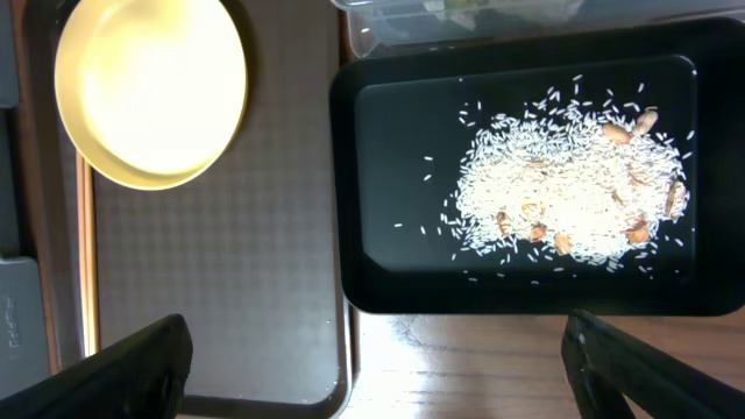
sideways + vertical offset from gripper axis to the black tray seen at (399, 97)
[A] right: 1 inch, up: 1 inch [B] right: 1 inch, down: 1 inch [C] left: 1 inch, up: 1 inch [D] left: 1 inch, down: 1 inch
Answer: A
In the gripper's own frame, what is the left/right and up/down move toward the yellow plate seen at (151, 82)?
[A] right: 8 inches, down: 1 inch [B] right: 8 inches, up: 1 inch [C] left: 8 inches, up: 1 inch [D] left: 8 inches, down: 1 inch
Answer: C
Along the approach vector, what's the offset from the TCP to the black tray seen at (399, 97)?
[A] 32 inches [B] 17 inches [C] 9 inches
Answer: C
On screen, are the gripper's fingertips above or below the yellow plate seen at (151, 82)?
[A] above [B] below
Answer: B
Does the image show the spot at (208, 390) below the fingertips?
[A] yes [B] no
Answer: A
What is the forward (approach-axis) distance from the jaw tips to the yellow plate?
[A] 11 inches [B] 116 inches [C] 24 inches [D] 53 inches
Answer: A
